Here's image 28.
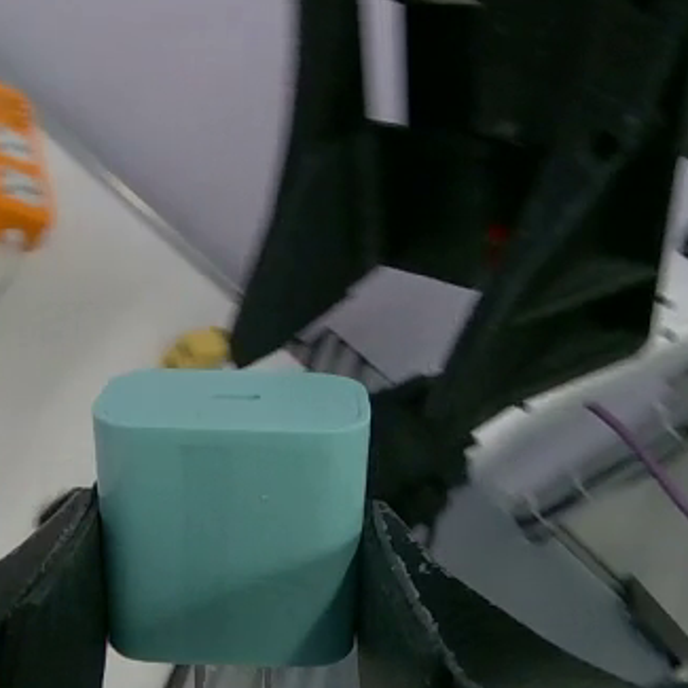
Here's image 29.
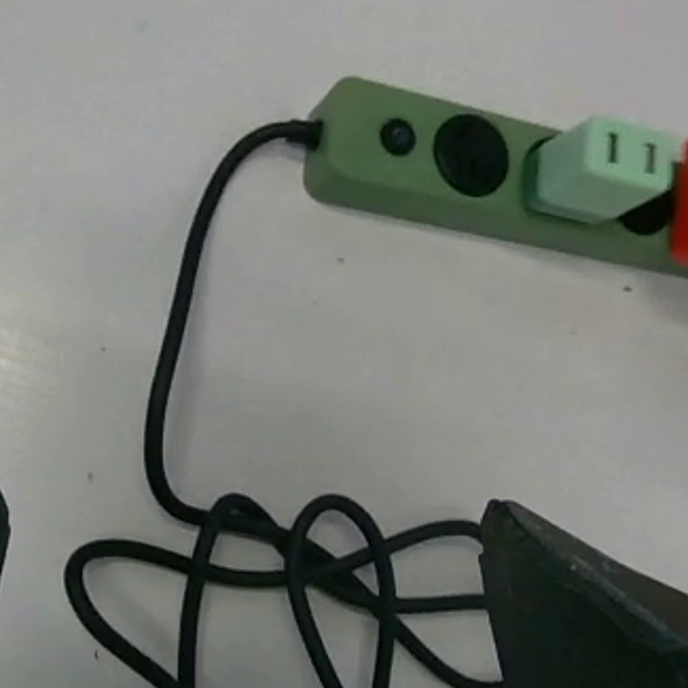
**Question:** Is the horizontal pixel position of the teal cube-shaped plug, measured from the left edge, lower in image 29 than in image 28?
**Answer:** no

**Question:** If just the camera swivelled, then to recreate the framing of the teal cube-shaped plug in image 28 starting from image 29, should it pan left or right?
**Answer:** right

